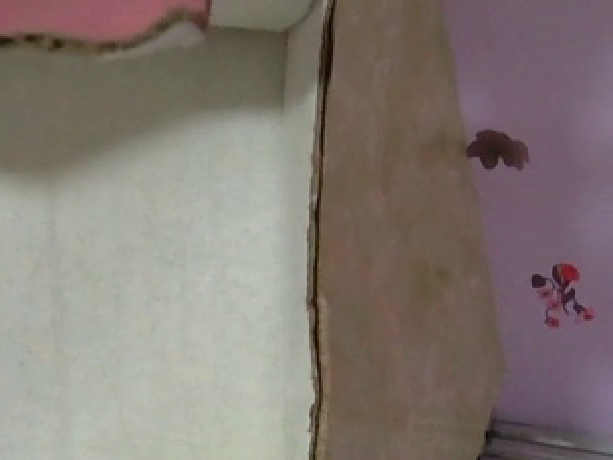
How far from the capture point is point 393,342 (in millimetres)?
445

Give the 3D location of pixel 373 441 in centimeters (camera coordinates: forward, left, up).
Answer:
(42.6, -3.7, -11.8)

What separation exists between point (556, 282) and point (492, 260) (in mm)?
51

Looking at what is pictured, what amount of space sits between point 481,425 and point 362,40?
358mm

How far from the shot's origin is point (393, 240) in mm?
439

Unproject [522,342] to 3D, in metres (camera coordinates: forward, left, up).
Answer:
(0.656, -0.183, -0.096)

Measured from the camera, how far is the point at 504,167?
0.557 metres

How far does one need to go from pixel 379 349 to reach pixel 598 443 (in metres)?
0.366

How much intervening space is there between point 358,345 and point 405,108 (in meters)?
0.140

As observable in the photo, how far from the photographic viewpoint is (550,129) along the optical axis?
524 millimetres

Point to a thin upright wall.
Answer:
(316, 288)

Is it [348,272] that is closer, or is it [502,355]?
[348,272]

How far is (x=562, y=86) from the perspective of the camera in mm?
501

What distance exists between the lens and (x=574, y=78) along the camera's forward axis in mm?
495

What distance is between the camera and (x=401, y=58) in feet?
1.445

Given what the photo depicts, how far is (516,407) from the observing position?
0.710 meters

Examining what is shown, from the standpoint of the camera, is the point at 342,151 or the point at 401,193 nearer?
the point at 342,151
